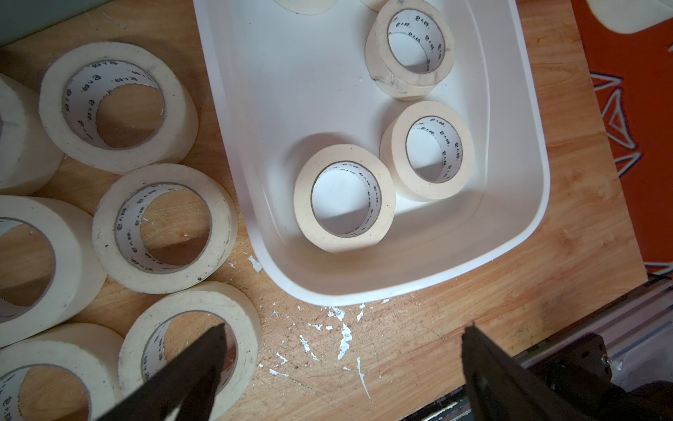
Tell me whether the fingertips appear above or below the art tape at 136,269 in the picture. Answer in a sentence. In the picture, the fingertips are below the art tape at 136,269.
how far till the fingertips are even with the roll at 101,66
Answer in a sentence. The approach-axis offset between the TCP and the roll at 101,66 is 19.1 cm.
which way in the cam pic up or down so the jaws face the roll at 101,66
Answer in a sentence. In the camera picture, the vertical way to aim at the roll at 101,66 is up.
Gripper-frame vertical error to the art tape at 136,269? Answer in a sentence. The gripper's vertical error to the art tape at 136,269, expressed in its own frame, is 5.9 cm down.
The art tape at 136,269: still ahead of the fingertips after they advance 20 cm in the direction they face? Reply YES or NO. NO
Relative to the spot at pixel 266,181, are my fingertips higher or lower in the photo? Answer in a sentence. The fingertips are lower in the photo.
